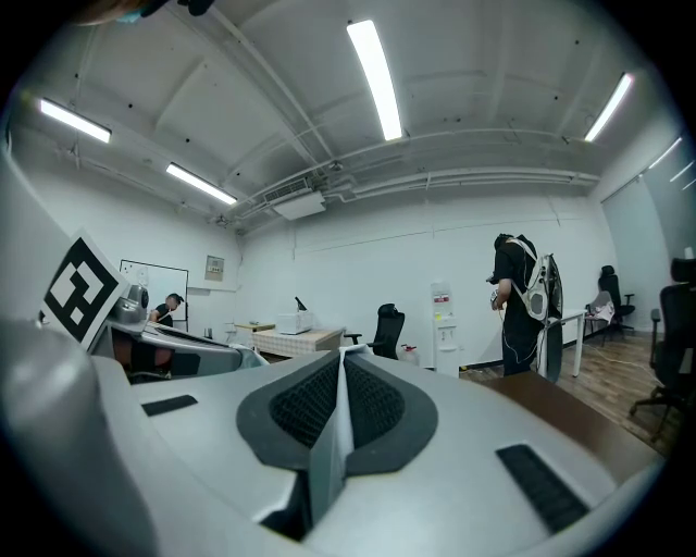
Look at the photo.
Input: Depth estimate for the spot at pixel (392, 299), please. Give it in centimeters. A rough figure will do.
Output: ~237 centimeters
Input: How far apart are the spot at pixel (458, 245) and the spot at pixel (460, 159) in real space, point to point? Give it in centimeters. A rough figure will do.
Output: ~144 centimeters
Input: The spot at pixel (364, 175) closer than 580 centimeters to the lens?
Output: yes
